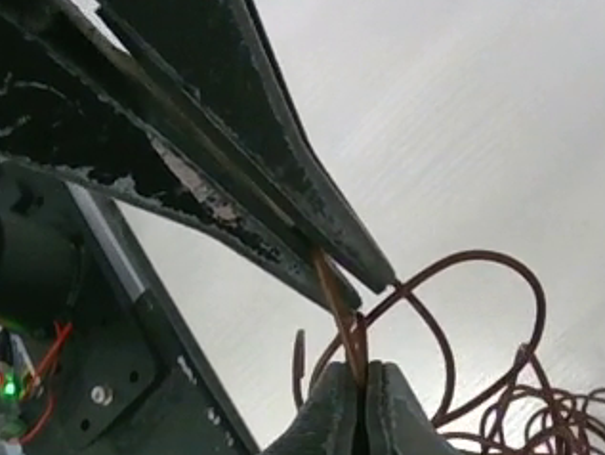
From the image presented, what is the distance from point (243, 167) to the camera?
0.125 m

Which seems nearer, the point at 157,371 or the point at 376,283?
the point at 376,283

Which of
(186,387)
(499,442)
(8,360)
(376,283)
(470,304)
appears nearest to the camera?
(376,283)

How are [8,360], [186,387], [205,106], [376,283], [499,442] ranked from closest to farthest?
1. [205,106]
2. [376,283]
3. [499,442]
4. [186,387]
5. [8,360]

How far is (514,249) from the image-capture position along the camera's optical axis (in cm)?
35.9

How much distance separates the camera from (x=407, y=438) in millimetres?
102

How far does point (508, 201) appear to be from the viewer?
36.7 centimetres

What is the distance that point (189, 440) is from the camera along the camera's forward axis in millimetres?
420

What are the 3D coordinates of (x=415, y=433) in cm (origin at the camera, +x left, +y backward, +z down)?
(-1.5, -10.4, 2.7)

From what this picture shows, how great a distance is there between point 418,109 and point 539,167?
0.071 m

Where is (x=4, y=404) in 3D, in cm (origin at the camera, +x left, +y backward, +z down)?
(16.7, -47.6, 10.1)

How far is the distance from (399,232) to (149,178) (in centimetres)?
28.2

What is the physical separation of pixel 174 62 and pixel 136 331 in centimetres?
35.6

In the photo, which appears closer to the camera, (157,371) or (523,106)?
(523,106)

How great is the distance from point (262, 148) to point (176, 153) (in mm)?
13

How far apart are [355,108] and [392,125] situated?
24 mm

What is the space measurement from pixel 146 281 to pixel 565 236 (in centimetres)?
23.4

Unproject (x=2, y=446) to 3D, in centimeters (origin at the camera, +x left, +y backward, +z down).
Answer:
(17.3, -48.8, 12.8)

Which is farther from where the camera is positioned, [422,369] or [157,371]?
[157,371]

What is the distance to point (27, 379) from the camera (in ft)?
1.563

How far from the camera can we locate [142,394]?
1.423ft

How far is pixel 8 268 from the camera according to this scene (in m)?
0.435

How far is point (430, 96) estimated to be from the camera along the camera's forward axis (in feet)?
1.327
